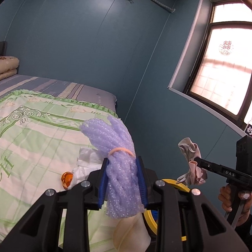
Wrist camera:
> how far away is pixel (199, 73) from the camera in this shot
(A) 86.3 centimeters
(B) 173.9 centimeters
(C) 60.8 centimeters
(D) 122.5 centimeters
A
> Pick the farther one: pixel (68, 137) or the cream sheet @ (132, 232).
(A) the cream sheet @ (132, 232)
(B) pixel (68, 137)
B
> Which is the far one, the orange scrap @ (67, 179) or pixel (175, 95)?
(A) the orange scrap @ (67, 179)
(B) pixel (175, 95)
B
> Which of pixel (100, 115) and pixel (177, 57) is at the greater distance from the camera?
(A) pixel (100, 115)
(B) pixel (177, 57)
B
> So how far away from us is pixel (221, 156) in this picture?
(A) 29.4 centimeters
(B) 20.9 centimeters
(C) 58.1 centimeters
(D) 41.3 centimeters
D
> What distance separates pixel (197, 52) from the camera?
(A) 84.7 centimeters
(B) 53.0 centimeters
(C) 216.1 centimeters
(D) 135.3 centimeters
A
> Please estimate how far the orange scrap @ (67, 179) lies from the cream sheet @ (132, 232).
(A) 25.0 centimeters
(B) 16.2 centimeters
A
